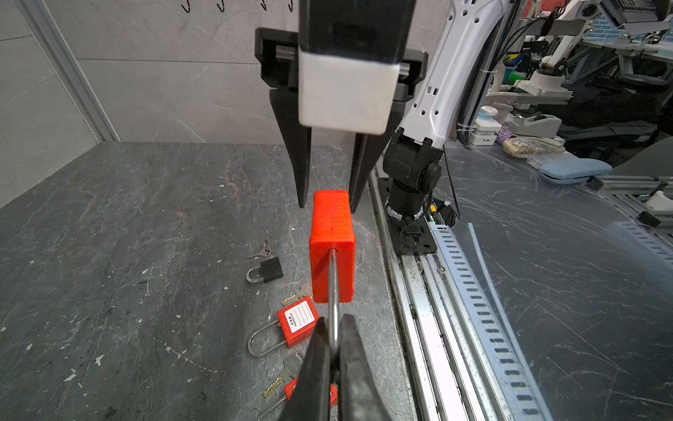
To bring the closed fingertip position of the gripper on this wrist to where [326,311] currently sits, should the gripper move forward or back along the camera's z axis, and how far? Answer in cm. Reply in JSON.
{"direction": "forward", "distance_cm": 22.5}

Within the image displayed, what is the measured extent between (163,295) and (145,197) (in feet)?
0.81

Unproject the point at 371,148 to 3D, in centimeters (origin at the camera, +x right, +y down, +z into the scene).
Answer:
(2.2, -3.0, 15.0)

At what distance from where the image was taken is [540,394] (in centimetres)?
25.8

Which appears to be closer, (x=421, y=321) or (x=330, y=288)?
(x=330, y=288)

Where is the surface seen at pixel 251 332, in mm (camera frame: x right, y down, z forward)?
(-107, 156, 297)

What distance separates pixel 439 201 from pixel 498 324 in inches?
9.31

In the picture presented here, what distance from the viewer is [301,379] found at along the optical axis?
6.4cm

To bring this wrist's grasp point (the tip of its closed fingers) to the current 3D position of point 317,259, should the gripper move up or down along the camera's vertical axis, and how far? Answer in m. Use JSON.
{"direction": "up", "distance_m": 0.026}

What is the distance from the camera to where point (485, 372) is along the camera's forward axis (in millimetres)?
272

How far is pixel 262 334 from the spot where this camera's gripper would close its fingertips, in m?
0.24

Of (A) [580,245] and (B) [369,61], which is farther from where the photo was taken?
(A) [580,245]

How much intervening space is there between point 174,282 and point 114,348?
0.285ft

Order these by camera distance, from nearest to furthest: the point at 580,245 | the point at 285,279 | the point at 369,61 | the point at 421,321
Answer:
the point at 369,61 < the point at 421,321 < the point at 285,279 < the point at 580,245

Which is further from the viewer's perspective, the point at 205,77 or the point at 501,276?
the point at 205,77

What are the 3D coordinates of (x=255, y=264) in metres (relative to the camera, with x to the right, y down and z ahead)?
(-0.127, 0.095, 0.371)

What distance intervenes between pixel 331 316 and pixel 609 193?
0.76 m

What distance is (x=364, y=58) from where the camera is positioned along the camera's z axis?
0.08m

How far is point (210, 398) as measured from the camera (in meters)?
0.25

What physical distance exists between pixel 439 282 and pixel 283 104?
0.33m

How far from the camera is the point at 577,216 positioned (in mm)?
471

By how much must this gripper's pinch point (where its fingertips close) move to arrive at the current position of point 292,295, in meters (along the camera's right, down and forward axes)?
(-0.061, 0.076, 0.241)

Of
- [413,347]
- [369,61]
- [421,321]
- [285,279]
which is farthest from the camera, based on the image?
[285,279]

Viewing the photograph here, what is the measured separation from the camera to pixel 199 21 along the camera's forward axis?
550mm

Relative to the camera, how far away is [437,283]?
353mm

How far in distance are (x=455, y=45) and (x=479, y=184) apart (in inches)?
12.91

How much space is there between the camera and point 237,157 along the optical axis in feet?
1.98
